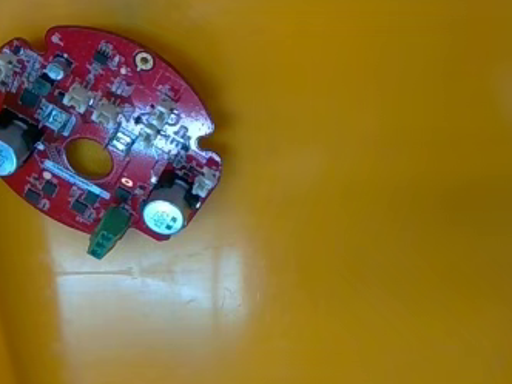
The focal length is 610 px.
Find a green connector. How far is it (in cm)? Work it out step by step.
Pixel: (113, 225)
Edge pixels: (93, 255), (124, 209)
Apparent span = sqrt((124 - 93)^2 + (255 - 209)^2) = 55 px
Physical span: about 2.1 cm
Distance = focal length * physical span / apparent span = 610 * 2.1 / 55 = 23.3 cm
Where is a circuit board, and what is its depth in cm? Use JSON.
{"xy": [151, 128], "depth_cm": 22.0}
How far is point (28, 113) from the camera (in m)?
0.221
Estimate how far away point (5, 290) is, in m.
0.267
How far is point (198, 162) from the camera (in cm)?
22.7
